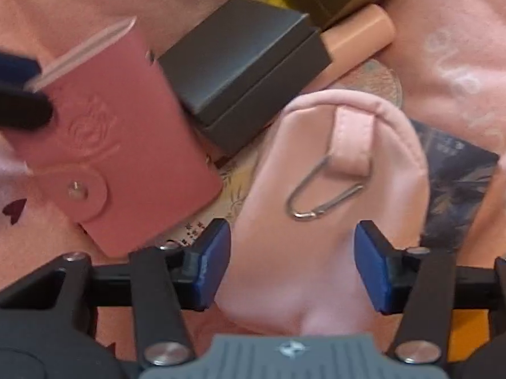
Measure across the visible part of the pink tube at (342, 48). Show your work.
True size ≈ 2.7 cm
Edge pixels: (330, 28), (355, 68)
Size in the image = √((355 − 330)² + (68 − 28)²) = 47 px
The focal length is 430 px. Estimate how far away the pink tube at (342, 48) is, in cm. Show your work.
Depth = focal length × true size ÷ size in the image = 430 × 2.7 ÷ 47 = 24.7 cm
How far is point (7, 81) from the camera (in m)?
0.13
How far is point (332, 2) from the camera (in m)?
0.22
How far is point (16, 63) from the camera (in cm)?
13.3
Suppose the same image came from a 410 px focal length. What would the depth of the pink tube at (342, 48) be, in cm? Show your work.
Depth = focal length × true size ÷ size in the image = 410 × 2.7 ÷ 47 = 23.6 cm
